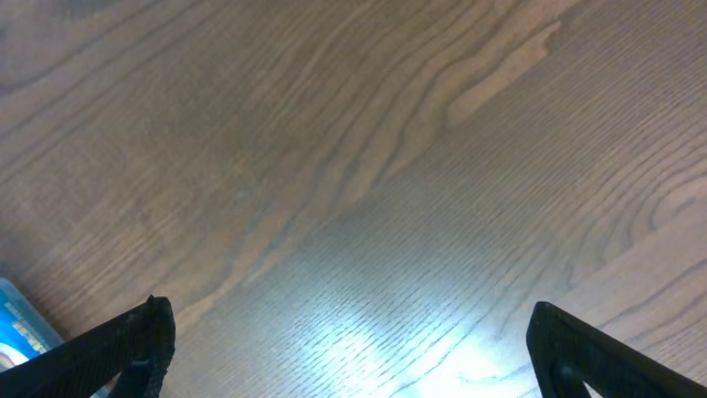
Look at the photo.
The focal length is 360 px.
Relative to pixel [149, 351], how far back does pixel [399, 252] sit in centimetres?
Answer:
23 cm
Depth reading at pixel [50, 44] in centimetres?
Answer:
29 cm
Please compute the straight-line distance between pixel [149, 351] and pixel [399, 252]. Use centimetres.
Answer:
24 cm
how far between pixel [540, 42] and pixel [337, 58]
Use centimetres.
Answer:
17 cm
Range to pixel [555, 135] in centimetres?
Answer:
30 cm
